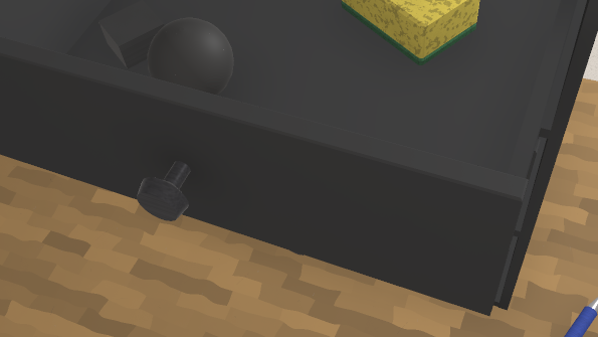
For pixel (322, 323) versus pixel (312, 11), closer to the camera is pixel (312, 11).
distance from the sponge at (409, 1) to pixel (258, 123) is roughly 0.196 m
From where the picture was taken, pixel (284, 136) is about 0.329 m away.
The depth gap between pixel (384, 192) and the farther pixel (356, 270) is 0.073 m.
Between the sponge at (409, 1) and pixel (258, 123), the object deeper in the scene is the sponge at (409, 1).
The camera sees pixel (149, 61) at a depth of 0.465 m.
